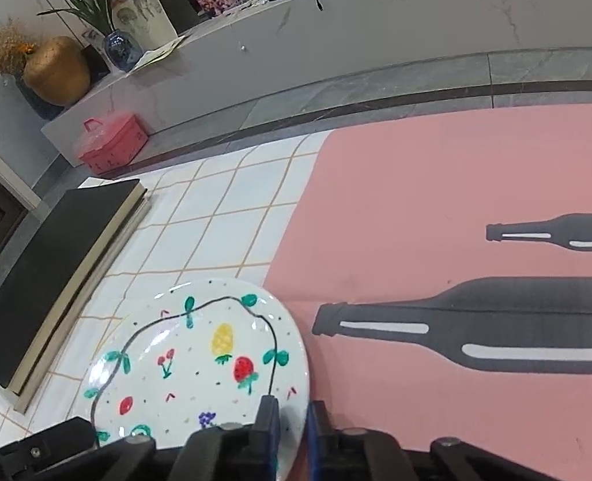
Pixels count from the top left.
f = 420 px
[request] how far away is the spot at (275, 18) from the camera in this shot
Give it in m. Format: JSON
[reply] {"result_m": 1.246}
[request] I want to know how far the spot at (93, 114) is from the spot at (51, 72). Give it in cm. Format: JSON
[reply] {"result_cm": 31.7}
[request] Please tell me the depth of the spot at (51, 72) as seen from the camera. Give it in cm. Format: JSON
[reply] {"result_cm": 169.4}
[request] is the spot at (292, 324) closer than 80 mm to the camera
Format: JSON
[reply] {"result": false}
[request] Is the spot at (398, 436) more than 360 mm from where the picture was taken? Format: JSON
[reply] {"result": false}
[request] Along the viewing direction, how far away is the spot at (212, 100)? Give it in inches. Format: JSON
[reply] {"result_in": 62.1}
